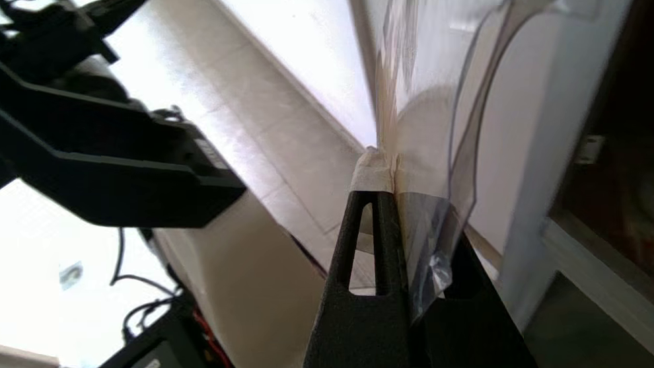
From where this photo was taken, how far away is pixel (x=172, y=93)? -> I'd say 228 centimeters.
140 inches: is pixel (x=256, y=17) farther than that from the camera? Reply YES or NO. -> NO
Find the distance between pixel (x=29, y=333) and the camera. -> Depth: 136 centimeters.
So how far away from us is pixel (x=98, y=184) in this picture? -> Close to 24 centimeters.
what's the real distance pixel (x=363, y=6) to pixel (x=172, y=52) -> 182 centimeters
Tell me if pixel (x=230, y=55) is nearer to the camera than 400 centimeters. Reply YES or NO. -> YES
